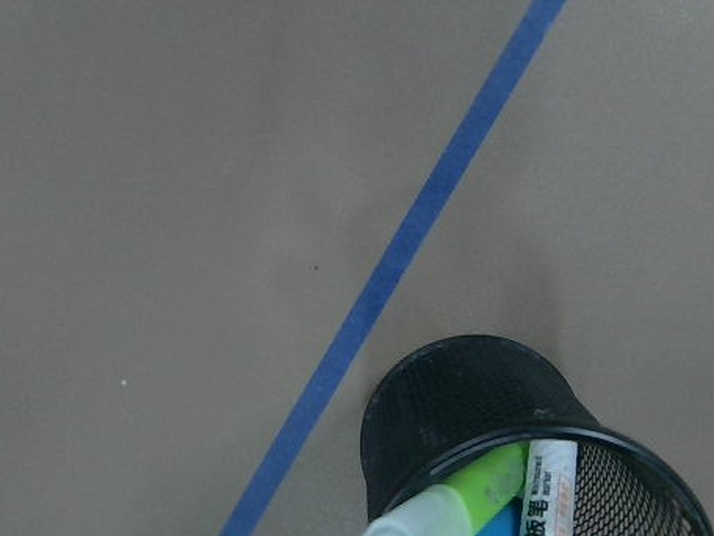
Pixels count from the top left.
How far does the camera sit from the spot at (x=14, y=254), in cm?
25 centimeters from the camera.

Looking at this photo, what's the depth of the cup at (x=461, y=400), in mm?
About 204 millimeters from the camera.

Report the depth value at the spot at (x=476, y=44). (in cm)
That's 24 centimeters.

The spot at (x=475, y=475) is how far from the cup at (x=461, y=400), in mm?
It comes to 34 millimeters.

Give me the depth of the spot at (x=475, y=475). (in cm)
Close to 17 centimeters.

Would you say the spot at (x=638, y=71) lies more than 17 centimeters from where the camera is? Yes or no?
yes

